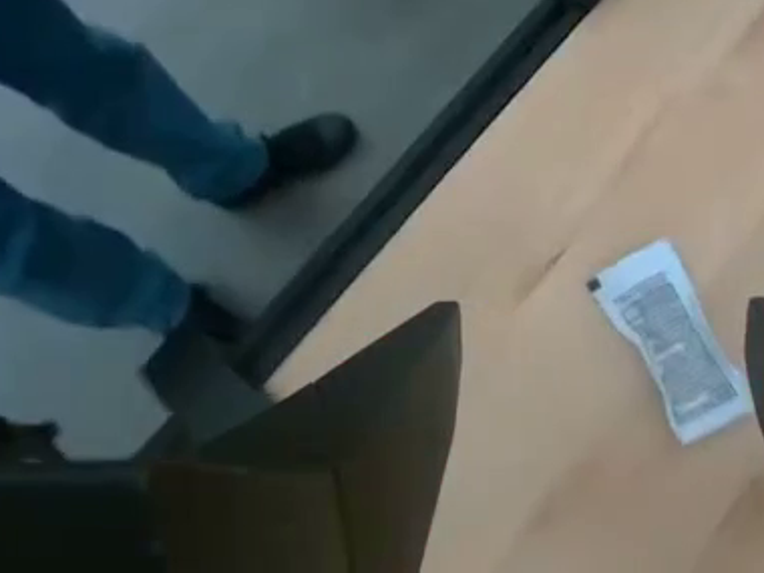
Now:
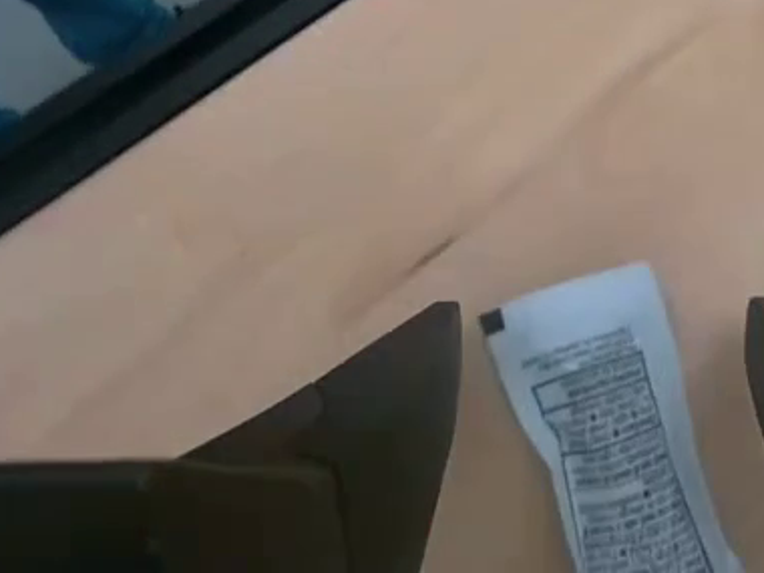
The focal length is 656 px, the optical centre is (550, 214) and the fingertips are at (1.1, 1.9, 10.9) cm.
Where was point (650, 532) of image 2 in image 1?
[692, 365]
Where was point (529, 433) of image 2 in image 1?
[623, 333]
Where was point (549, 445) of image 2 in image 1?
[635, 336]
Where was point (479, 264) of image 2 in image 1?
[581, 256]
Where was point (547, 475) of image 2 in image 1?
[637, 350]
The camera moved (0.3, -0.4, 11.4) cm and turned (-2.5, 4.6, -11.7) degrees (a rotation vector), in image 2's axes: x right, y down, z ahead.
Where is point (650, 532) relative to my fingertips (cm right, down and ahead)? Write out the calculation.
Same point in image 1: (692, 365)
Lens distortion: small
Without the rotation = (692, 365) rotated by (2.5, -4.6, 11.7) degrees = (607, 353)
Disparity in y = 353 - 532 = -179 px
Pixels from centre = 353 - 214 = 139 px
Depth = (focal length * move down - pixels from centre * move ahead) / disparity = (656 * (-0.4) - 139 * 11.4) / (-179) = (-262.4 - 1584.6) / (-179) = -1847 / (-179) = 10.3 cm
Right of the camera = (x - centre x) * depth / focal length = (650 - 550) * 10.3 / 656 = 1.6 cm
Down from the camera = (y - centre y) * depth / focal length = (532 - 214) * 10.3 / 656 = 5.0 cm
From the fingertips = (right, down, depth) - fingertips = (1.6, 5.0, 10.3) - (1.1, 1.9, 10.9) = (0.5, 3.1, -0.6) cm
Would closing now pinch that exact spot? no
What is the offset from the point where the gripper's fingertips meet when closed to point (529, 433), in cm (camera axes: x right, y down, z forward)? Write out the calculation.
Same point in image 1: (623, 333)
Lens distortion: small
Without the rotation = (623, 333) rotated by (2.5, -4.6, 11.7) degrees = (548, 310)
Disparity in y = 310 - 433 = -123 px
Pixels from centre = 310 - 214 = 96 px
Depth = (focal length * move down - pixels from centre * move ahead) / disparity = (656 * (-0.4) - 96 * 11.4) / (-123) = (-262.4 - 1094.4) / (-123) = -1356.8 / (-123) = 11.0 cm
Right of the camera = (x - centre x) * depth / focal length = (529 - 550) * 11.0 / 656 = -0.4 cm
Down from the camera = (y - centre y) * depth / focal length = (433 - 214) * 11.0 / 656 = 3.7 cm
From the fingertips = (right, down, depth) - fingertips = (-0.4, 3.7, 11.0) - (1.1, 1.9, 10.9) = (-1.5, 1.8, 0.1) cm
Would closing now pinch that exact spot? maybe
